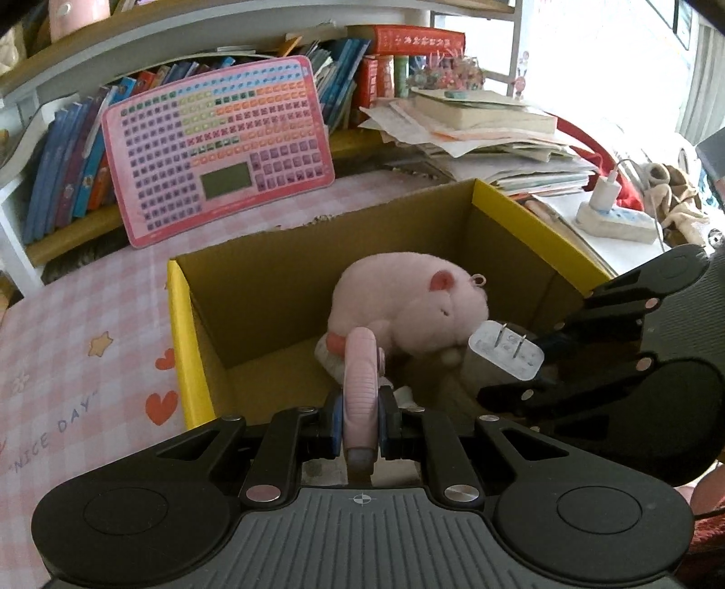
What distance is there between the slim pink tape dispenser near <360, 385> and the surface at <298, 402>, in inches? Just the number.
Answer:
4.9
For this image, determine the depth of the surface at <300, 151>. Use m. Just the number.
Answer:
0.446
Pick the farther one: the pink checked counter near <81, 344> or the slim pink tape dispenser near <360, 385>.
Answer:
pink checked counter
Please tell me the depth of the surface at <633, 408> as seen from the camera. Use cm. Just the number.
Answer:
8.8
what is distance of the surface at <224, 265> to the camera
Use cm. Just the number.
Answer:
19.9
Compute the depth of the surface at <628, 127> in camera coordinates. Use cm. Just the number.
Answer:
100.1
